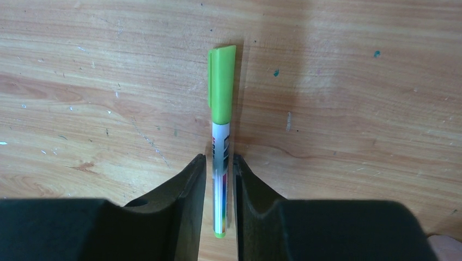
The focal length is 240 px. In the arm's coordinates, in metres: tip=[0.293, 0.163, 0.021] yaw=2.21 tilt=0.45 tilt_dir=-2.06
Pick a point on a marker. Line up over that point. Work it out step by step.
Marker: pixel (222, 55)
Where the gripper would land: (219, 159)
Error right in the picture ≈ 0.004 m
Error up in the picture ≈ 0.066 m
Picture right, in the arm's axes = (cos(yaw), sin(yaw)) = (cos(2.21), sin(2.21)) = (-0.597, 0.803)
Picture up, in the arm's axes = (-sin(yaw), cos(yaw)) = (-0.803, -0.597)
Move = error right × picture right + error up × picture up = 0.004 × (-0.597, 0.803) + 0.066 × (-0.803, -0.597) = (-0.055, -0.036) m
New position = tip + move = (0.293, 0.163) + (-0.055, -0.036) = (0.238, 0.127) m
Distance to move = √((-0.055)² + (-0.036)²) = 0.066 m
Lined up to begin with (within 0.02 m)? 0.066 ≥ 0.02, so no
